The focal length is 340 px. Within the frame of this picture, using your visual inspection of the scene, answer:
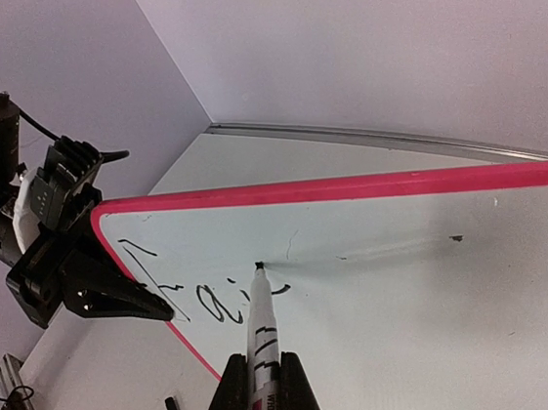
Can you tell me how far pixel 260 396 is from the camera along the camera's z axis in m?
0.069

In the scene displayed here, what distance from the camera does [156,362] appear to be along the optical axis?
1.384 feet

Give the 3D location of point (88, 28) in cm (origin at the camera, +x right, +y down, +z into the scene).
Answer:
(-37.7, -35.9, 55.0)

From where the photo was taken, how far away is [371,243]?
119 mm

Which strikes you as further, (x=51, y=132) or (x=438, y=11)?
(x=51, y=132)

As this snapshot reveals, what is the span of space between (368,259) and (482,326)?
0.224 ft

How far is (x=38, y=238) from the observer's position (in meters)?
0.191

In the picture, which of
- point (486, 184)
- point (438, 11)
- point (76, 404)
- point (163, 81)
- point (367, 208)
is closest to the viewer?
point (486, 184)

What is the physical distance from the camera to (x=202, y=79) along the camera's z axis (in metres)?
0.738

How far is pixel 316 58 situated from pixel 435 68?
202 mm

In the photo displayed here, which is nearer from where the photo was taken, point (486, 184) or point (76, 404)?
point (486, 184)

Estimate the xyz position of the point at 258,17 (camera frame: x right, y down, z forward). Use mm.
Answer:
(-25, -323, 518)

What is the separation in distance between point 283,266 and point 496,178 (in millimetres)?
92

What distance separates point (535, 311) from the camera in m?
0.111

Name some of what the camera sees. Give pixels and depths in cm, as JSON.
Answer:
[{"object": "board", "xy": [419, 283], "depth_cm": 12.4}, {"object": "white marker", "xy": [261, 337], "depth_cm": 9.6}]

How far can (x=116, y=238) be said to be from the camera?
179mm

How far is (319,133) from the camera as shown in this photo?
2.120ft

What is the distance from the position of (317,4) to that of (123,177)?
530mm
